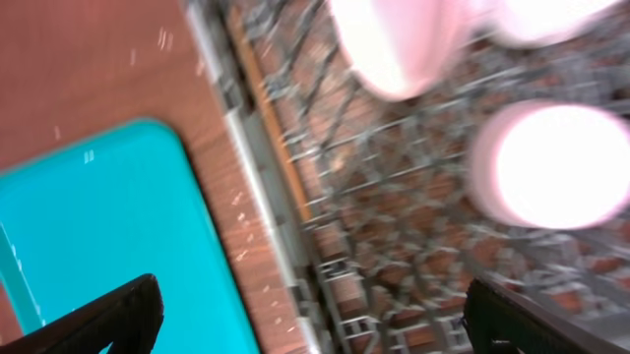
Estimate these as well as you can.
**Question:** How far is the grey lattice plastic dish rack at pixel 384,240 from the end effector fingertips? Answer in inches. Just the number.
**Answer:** 10.6

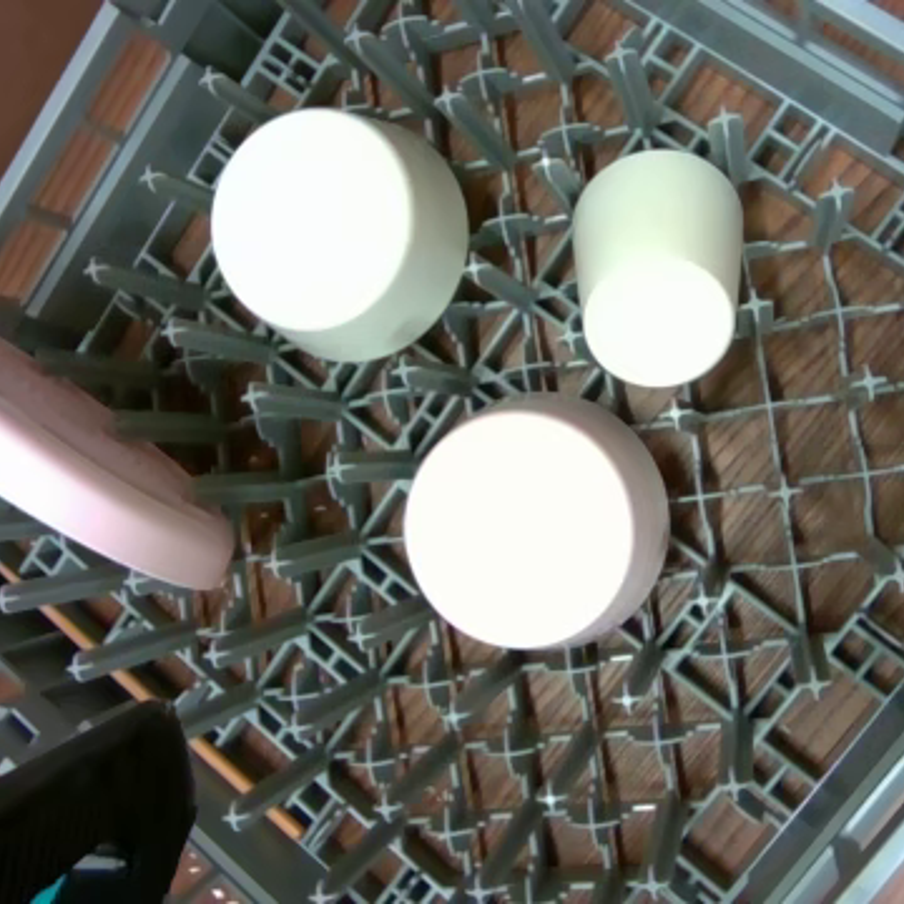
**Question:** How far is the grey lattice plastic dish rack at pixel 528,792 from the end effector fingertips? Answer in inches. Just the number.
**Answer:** 13.6

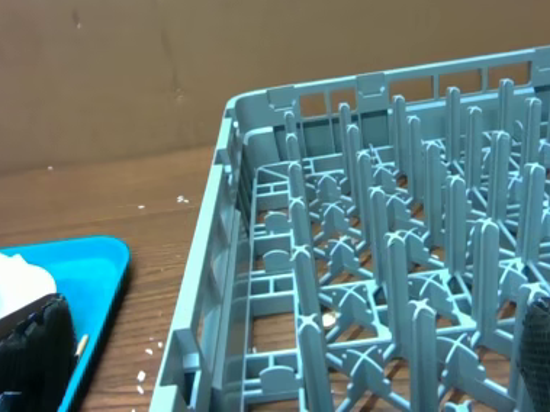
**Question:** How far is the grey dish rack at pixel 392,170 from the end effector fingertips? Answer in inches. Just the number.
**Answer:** 16.5

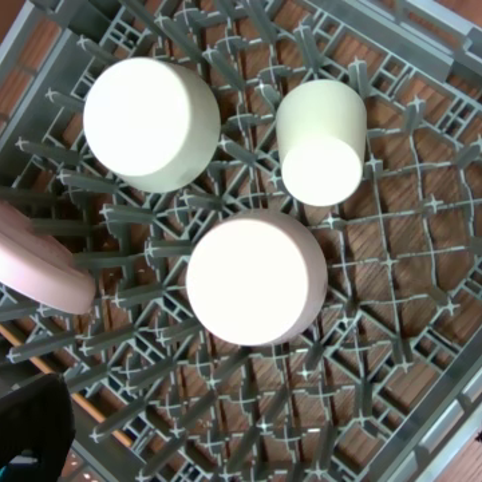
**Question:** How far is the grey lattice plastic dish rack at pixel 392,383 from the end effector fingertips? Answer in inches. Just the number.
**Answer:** 13.0

